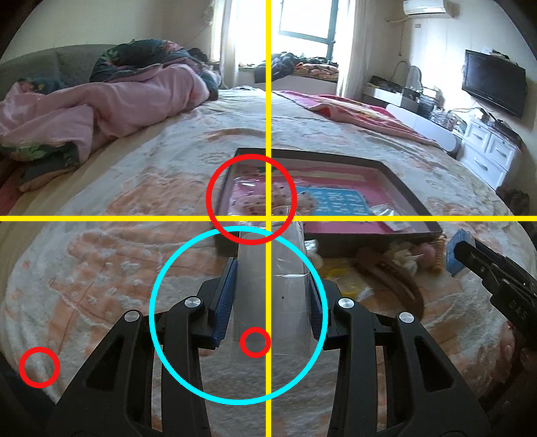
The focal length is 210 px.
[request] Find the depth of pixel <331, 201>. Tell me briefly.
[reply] The distance between the lens and pixel <331, 201> is 12.1 inches.
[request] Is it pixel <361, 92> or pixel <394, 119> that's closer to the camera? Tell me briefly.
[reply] Depth-wise, of pixel <361, 92> and pixel <394, 119>, the nearer is pixel <394, 119>.
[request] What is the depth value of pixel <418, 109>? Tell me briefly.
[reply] The range from the camera to pixel <418, 109> is 68.8 inches.
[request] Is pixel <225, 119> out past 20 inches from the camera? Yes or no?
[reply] Yes
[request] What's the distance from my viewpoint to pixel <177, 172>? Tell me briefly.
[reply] Measured from the camera, pixel <177, 172> is 14.1 inches away.
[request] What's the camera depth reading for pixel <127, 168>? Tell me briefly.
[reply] The image puts pixel <127, 168> at a depth of 14.2 inches.
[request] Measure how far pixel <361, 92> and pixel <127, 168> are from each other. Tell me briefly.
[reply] Between pixel <361, 92> and pixel <127, 168>, the distance is 123.2 inches.
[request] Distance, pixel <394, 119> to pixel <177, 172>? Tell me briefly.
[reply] The estimated distance from pixel <177, 172> to pixel <394, 119> is 63.9 inches.
